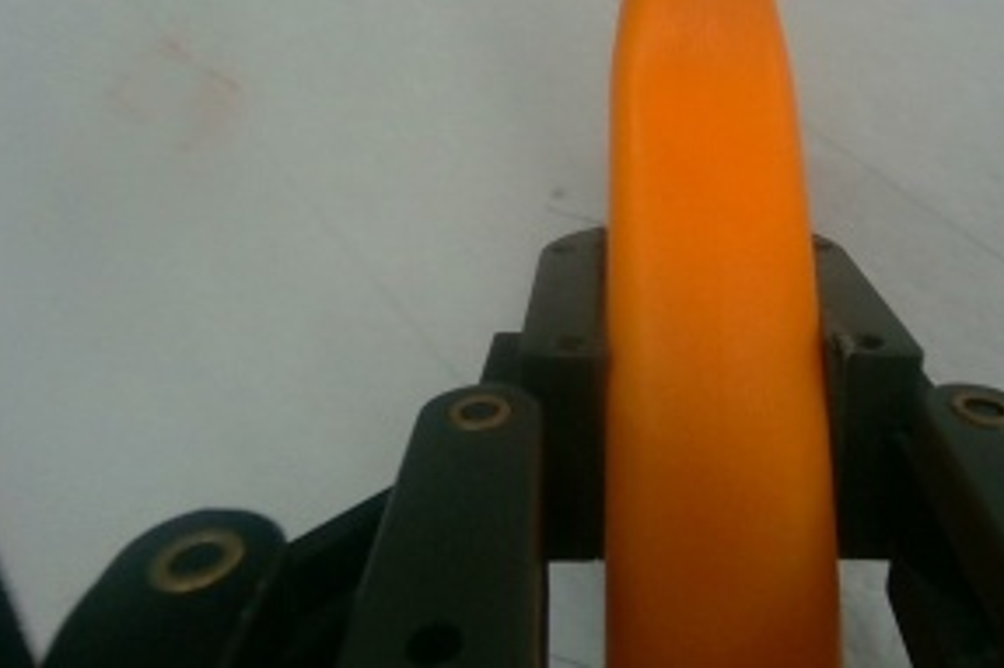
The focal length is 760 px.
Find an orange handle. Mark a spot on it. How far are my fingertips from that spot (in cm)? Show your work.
Where the fingertips would meet: at (678, 291), depth: about 11.2 cm
Orange handle: at (718, 543), depth: about 7.2 cm
Forward = object depth - fingertip depth = 7.2 - 11.2 = -4.0 cm
Right of the fingertips: about 0.1 cm
Down from the fingertips: about 2.2 cm
Straight-line distance = sqrt(forward^2 + right^2 + down^2) = sqrt((-4.0)^2 + 0.1^2 + 2.2^2) = 4.6 cm
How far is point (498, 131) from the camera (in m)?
0.188
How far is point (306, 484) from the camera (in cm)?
16.5
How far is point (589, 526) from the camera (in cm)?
7.9
